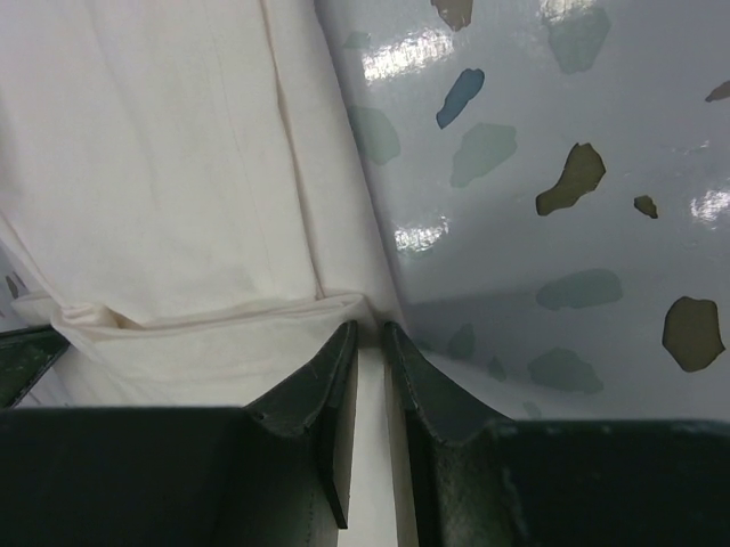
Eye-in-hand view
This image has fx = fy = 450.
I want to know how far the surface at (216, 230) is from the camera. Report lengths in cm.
16.7
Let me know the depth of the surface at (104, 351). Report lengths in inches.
9.0
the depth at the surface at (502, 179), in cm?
11.4
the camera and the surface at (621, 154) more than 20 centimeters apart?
no
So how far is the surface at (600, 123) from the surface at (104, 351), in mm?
241
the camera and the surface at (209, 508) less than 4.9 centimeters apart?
yes
